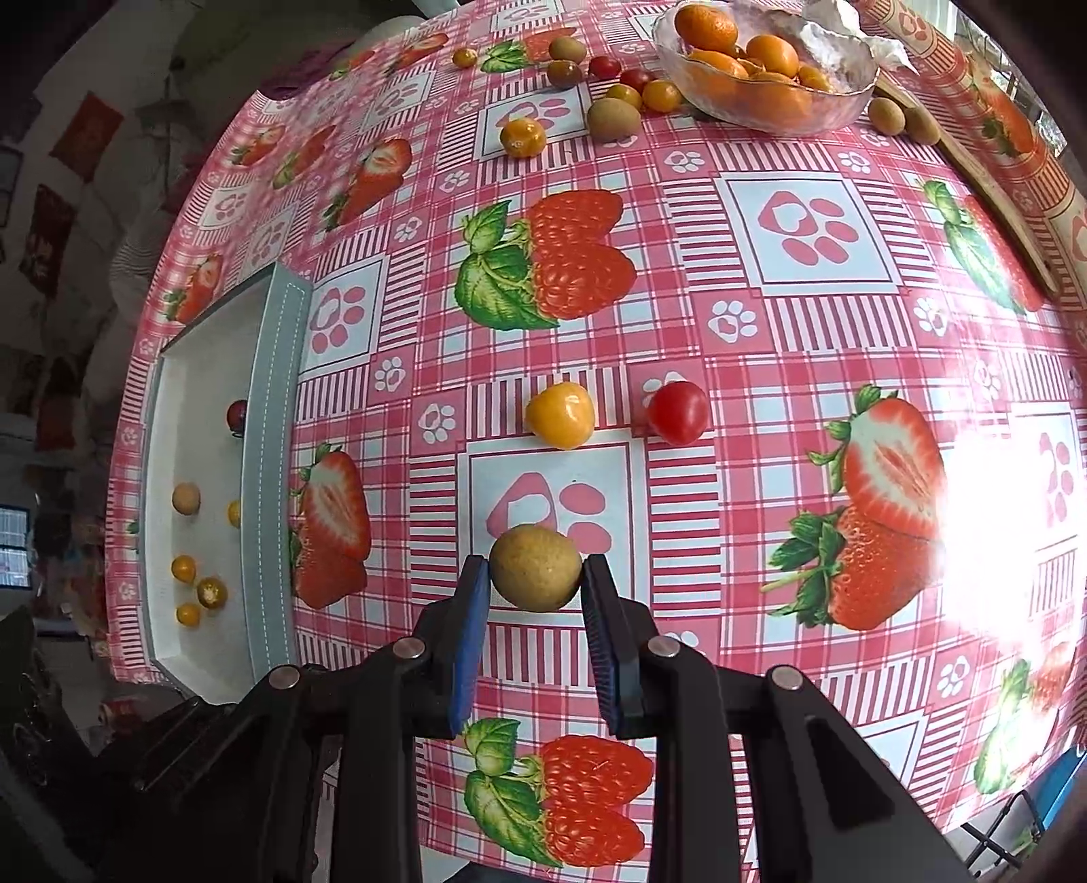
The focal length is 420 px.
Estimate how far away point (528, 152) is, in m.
0.178
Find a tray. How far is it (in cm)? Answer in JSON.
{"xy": [270, 436], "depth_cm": 20.0}
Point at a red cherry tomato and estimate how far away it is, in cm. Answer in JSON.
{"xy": [678, 411], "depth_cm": 12.8}
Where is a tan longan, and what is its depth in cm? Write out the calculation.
Pixel: (537, 568)
Edges: (491, 574), (582, 560)
Size in pixels = √((582 − 491)² + (574 − 560)²) = 92 px
True size ≈ 2.6 cm
Depth = focal length × true size ÷ size in pixels = 420 × 2.6 ÷ 92 = 11.9 cm
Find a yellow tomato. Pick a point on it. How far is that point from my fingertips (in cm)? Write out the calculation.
Where the fingertips would meet: pixel (536, 578), depth ≈ 12.9 cm
Yellow tomato: pixel (562, 417), depth ≈ 14.0 cm
Ahead = object depth − fingertip depth = 14.0 − 12.9 = 1.1 cm
Right of the fingertips ≈ 0.9 cm
Down from the fingertips ≈ -5.2 cm
Distance = √(ahead² + right² + down²) = √(1.1² + 0.9² + (-5.2)²) = 5.4 cm
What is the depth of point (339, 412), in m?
0.204
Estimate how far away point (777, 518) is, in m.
0.126
